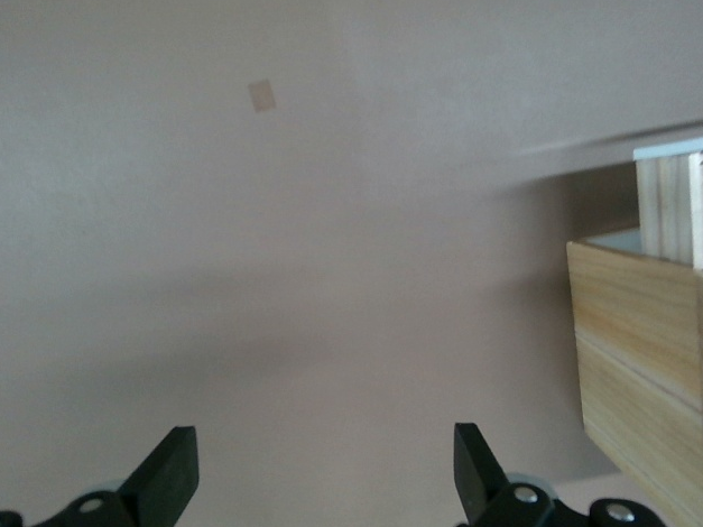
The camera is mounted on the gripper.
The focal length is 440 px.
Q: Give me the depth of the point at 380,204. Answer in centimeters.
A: 49.4 centimeters
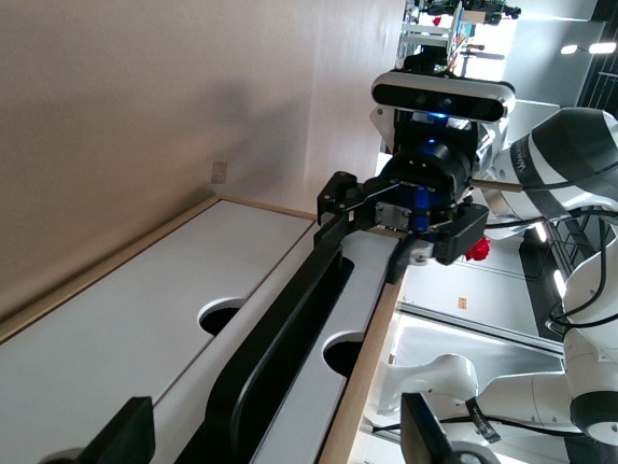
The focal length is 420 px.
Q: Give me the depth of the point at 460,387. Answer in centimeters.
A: 84.6 centimeters
